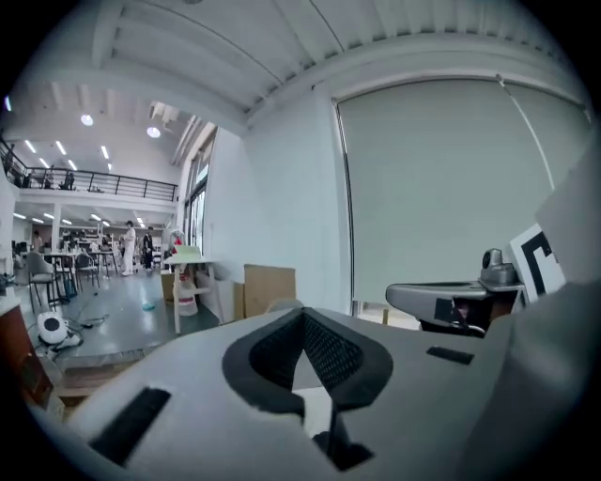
Seen from the camera, the surface at <370, 276> lies at a depth of 92.2 centimeters.
The camera's distance to the surface at <261, 189> is greater than its distance to the surface at <320, 215> by 37.3 centimeters.
The distance between the lens and the surface at <172, 249> is 349.0 centimeters.
From the camera's viewpoint, the farther of the surface at <203, 139> and the surface at <332, 178> is the surface at <203, 139>.
As far as I can tell, the surface at <325, 286> is 88.2 centimeters from the camera.
